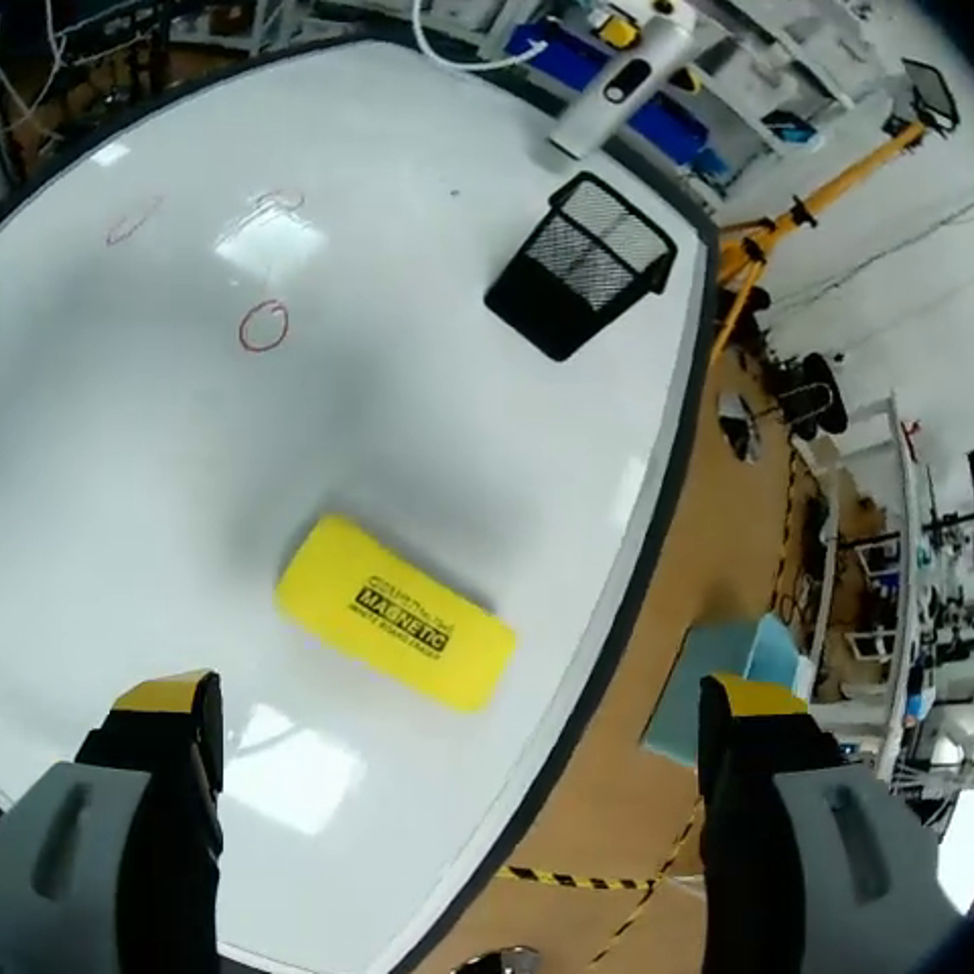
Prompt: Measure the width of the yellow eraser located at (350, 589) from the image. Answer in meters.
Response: 0.046m

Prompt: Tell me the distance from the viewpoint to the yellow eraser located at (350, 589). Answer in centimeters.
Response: 17.5cm

